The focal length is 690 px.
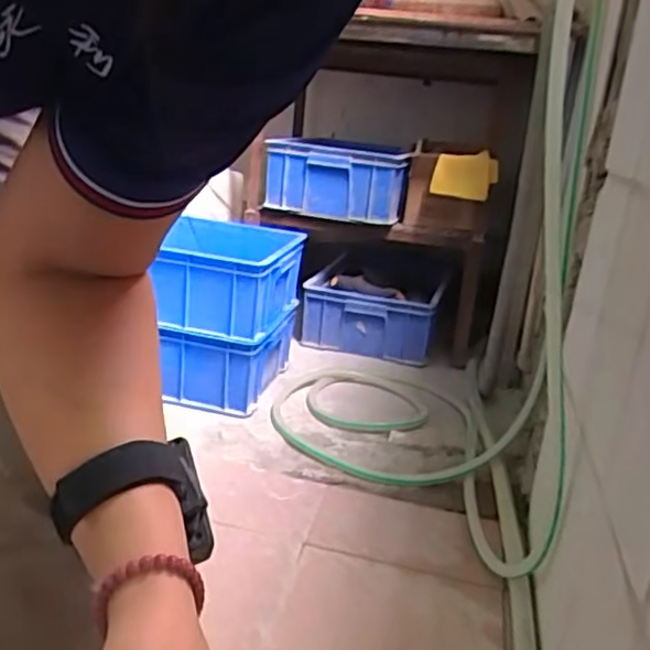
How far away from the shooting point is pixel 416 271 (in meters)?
2.24

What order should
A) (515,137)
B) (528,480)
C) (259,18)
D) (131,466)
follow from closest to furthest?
(259,18) < (131,466) < (528,480) < (515,137)

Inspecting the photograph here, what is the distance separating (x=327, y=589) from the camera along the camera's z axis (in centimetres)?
103.0

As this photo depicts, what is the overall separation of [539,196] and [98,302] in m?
1.30

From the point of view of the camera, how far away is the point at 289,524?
115.3cm

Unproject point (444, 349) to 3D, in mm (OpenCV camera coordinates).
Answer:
(343, 71, 1992)

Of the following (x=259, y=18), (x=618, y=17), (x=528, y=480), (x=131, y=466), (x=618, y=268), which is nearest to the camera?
(x=259, y=18)

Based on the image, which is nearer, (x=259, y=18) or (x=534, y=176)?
(x=259, y=18)

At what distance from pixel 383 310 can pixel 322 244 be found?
2.195ft

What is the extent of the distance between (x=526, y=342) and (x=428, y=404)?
279mm

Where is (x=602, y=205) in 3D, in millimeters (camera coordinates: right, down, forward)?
(419, -181, 1049)

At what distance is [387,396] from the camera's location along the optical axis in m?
1.71

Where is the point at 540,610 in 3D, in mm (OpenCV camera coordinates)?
(313, 416, 1010)

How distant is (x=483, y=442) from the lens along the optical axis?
56.94 inches

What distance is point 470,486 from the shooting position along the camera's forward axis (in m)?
1.33

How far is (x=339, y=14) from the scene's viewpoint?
10.44 inches

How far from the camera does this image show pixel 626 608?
59.6 cm

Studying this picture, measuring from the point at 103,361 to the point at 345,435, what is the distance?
1143 mm

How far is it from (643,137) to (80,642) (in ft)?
2.73

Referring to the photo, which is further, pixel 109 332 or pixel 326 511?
pixel 326 511

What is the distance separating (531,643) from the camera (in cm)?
93.5

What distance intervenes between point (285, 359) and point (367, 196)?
1.601 feet

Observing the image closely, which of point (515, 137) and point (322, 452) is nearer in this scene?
point (322, 452)
